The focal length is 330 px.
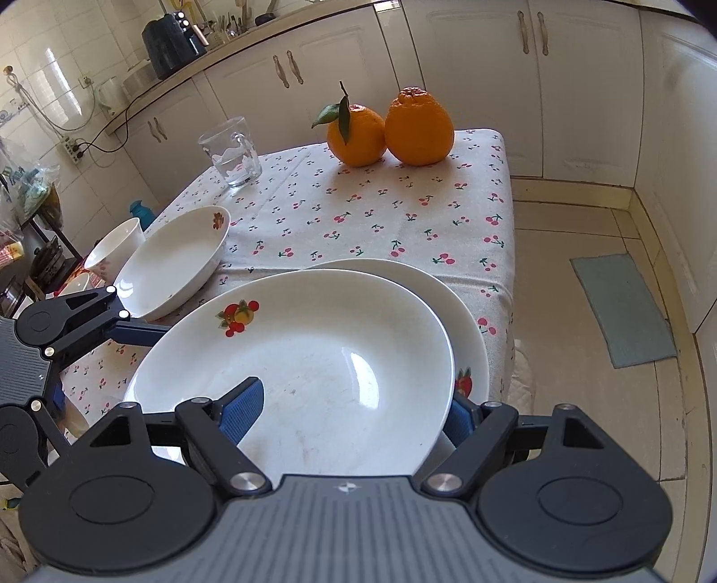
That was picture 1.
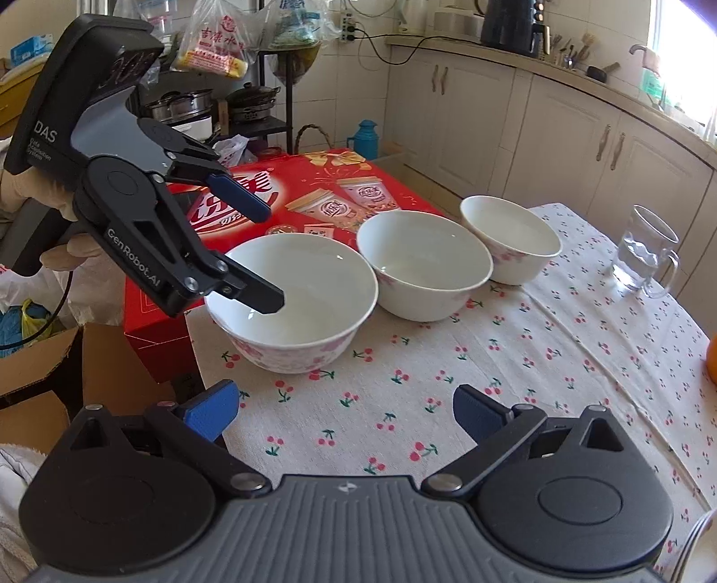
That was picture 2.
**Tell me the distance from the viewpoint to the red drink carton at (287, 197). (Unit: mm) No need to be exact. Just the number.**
459

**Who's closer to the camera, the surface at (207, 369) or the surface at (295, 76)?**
surface at (207, 369)

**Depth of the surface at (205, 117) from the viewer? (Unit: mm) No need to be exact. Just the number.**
932

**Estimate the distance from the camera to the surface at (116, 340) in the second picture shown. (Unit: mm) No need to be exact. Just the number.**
479

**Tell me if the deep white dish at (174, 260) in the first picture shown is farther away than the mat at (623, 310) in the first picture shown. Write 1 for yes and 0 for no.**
0

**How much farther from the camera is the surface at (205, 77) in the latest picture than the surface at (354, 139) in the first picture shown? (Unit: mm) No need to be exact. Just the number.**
705

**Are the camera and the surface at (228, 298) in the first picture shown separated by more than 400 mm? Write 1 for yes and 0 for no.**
0

